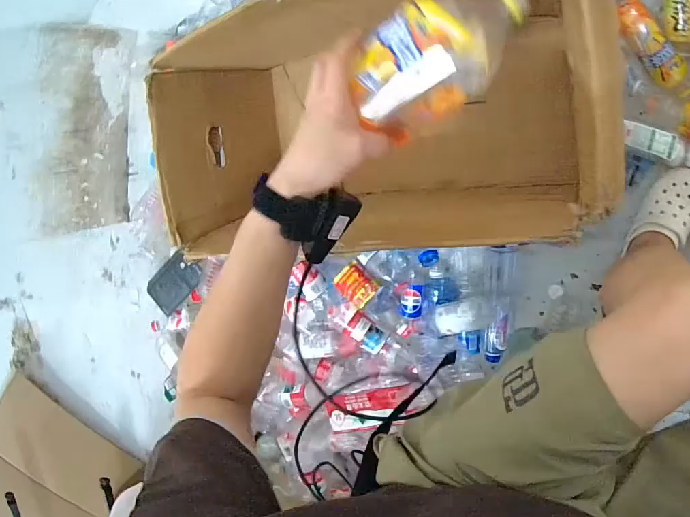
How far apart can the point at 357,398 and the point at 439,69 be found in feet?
2.545

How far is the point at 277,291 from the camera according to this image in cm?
35.1

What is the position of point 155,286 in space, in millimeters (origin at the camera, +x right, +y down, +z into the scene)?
(-551, 71, 1110)

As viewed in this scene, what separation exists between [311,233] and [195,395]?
17.1cm

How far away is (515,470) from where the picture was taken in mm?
307

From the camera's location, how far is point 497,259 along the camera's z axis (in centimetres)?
75.6

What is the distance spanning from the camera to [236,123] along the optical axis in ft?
2.458

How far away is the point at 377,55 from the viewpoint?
0.341m

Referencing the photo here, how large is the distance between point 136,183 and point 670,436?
54.67 inches

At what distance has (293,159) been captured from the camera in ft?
1.094

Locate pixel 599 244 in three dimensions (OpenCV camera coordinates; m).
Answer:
(0.451, -0.028, 0.652)

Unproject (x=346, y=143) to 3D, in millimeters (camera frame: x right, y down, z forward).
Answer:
(-1, -92, 331)

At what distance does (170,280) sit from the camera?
1.103m

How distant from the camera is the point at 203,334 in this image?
1.043ft

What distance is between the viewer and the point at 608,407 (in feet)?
0.876

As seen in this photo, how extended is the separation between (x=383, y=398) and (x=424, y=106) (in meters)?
0.738
